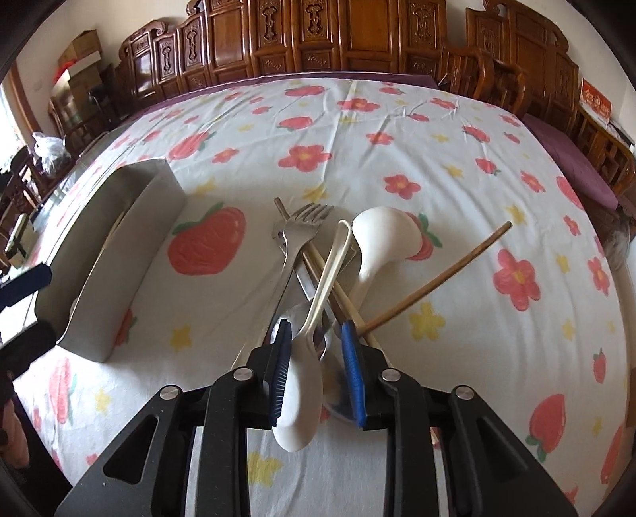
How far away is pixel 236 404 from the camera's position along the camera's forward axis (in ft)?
0.21

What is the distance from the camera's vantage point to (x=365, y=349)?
0.10m

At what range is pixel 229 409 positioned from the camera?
6.0cm

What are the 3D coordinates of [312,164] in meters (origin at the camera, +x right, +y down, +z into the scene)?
(-0.005, -0.110, 0.242)

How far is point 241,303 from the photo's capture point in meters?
0.17

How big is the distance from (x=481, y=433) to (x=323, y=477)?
0.320ft

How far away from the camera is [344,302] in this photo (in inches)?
5.84

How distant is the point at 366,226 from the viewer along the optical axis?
0.17 metres

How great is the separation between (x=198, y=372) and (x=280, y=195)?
0.17 m

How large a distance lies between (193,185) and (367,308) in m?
0.23

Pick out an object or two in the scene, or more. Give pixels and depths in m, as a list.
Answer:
- large white spoon [381, 234]: 0.158 m
- tin [131, 238]: 0.164 m
- white ceramic spoon [306, 381]: 0.109 m

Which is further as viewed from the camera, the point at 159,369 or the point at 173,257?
the point at 173,257

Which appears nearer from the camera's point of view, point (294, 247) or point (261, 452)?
point (261, 452)

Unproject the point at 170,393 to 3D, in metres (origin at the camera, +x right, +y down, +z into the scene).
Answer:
(-0.049, 0.042, 0.063)

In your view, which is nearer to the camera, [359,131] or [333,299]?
[333,299]

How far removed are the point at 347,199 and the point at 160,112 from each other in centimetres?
68.5

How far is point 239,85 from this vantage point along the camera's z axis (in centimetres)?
83.9

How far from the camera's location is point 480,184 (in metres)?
0.21
